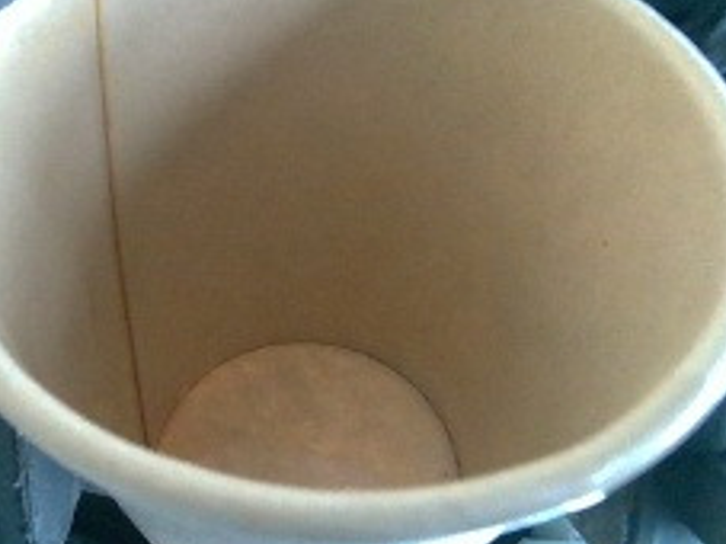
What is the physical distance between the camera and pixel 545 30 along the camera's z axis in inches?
3.35

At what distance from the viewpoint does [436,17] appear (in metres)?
0.09

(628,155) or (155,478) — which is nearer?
(155,478)

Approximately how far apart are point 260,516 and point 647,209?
5.5cm

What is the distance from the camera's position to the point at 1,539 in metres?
0.07

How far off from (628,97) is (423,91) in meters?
0.03

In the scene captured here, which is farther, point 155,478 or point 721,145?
point 721,145

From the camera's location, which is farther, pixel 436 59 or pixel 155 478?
pixel 436 59

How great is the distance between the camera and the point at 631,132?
81 mm

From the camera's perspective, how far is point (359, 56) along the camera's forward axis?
96 millimetres

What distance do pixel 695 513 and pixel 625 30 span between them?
0.166 feet

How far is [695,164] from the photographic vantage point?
73 millimetres

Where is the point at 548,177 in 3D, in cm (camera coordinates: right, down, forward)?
(2.3, -1.2, 9.3)

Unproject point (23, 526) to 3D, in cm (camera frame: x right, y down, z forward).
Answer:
(-3.6, 2.7, 6.9)

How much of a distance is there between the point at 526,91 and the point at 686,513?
50 millimetres

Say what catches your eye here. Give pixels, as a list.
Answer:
- brown paper cup [331,254]

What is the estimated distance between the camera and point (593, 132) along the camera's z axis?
0.09 metres

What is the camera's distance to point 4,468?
0.07m
